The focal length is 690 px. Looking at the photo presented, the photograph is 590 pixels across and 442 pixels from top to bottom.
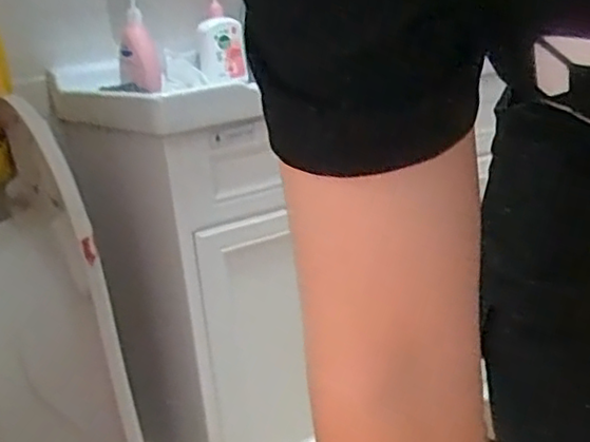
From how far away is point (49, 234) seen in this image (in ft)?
3.00

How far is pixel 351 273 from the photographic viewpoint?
30.2 cm

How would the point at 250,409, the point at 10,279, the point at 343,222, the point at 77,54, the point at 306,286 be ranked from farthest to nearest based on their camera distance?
the point at 77,54 → the point at 250,409 → the point at 10,279 → the point at 306,286 → the point at 343,222

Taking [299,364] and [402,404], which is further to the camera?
[299,364]

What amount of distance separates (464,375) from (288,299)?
74.7 centimetres

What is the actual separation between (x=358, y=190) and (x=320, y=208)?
0.02m

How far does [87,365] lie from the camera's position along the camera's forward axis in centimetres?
92.1

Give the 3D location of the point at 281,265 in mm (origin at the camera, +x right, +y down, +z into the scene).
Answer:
(-21, 67, 1038)

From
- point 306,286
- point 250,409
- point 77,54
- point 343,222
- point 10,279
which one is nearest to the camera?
point 343,222

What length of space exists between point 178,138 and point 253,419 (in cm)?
44.8

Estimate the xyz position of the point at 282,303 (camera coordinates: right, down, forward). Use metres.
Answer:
(-0.020, 0.126, 1.053)

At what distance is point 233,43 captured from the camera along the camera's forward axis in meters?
1.25

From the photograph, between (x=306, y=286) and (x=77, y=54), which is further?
(x=77, y=54)

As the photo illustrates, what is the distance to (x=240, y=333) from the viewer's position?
3.275 feet

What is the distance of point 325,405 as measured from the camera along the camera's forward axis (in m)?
0.32

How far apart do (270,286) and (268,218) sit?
0.409 feet

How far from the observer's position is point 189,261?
36.35 inches

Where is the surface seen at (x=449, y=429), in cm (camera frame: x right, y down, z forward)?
(7.1, 9.6, 31.9)

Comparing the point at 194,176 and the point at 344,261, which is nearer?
the point at 344,261

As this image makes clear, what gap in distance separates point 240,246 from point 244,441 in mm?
311

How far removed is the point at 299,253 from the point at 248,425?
77.2cm

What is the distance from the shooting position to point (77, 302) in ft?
3.02

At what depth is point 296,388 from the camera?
3.599 feet
